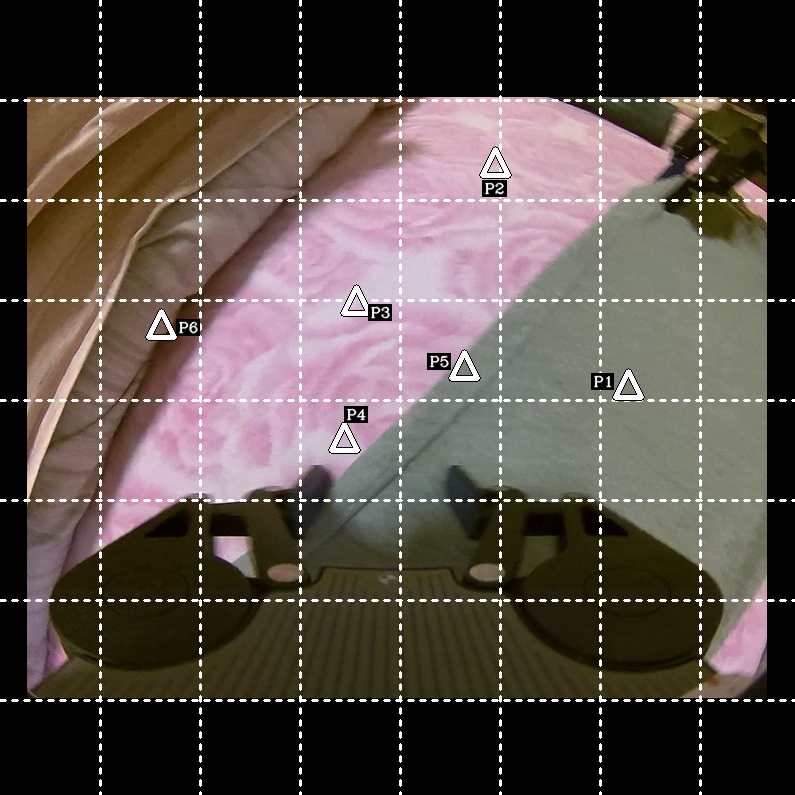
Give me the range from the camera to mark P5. 159 millimeters.
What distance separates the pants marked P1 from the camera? 144 millimeters.
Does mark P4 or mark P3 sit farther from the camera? Mark P3.
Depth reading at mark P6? 162 millimeters.
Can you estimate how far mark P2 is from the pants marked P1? 207 millimeters.
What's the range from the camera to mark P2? 228 millimeters.
